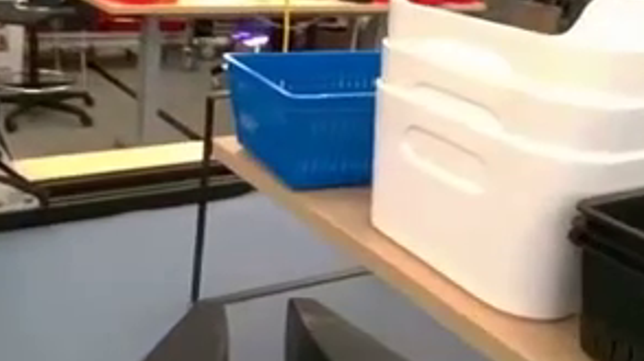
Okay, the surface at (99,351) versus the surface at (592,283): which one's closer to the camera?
surface at (592,283)
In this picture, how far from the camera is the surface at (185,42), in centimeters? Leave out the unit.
407.5
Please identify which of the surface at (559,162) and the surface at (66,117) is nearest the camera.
surface at (559,162)
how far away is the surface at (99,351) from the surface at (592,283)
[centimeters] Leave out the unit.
33.8
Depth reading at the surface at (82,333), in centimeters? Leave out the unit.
50.8
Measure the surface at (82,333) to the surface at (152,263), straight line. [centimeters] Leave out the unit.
12.2
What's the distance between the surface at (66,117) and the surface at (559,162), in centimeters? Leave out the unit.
336.2
